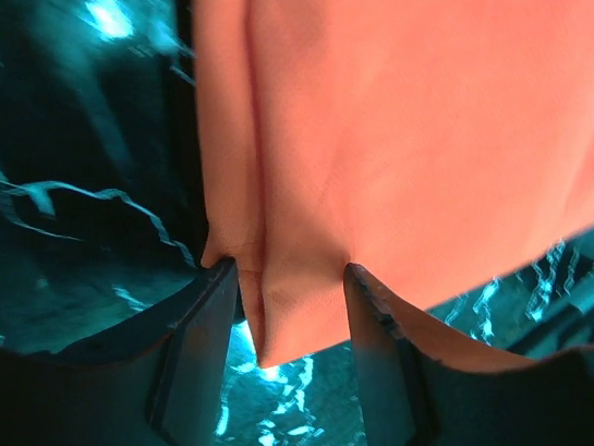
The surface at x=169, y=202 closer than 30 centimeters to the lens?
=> yes
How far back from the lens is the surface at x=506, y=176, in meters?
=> 0.181 meters from the camera.
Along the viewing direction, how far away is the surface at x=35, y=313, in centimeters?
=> About 12.3 centimeters from the camera.
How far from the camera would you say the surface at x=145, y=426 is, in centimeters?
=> About 6.8 centimeters from the camera.
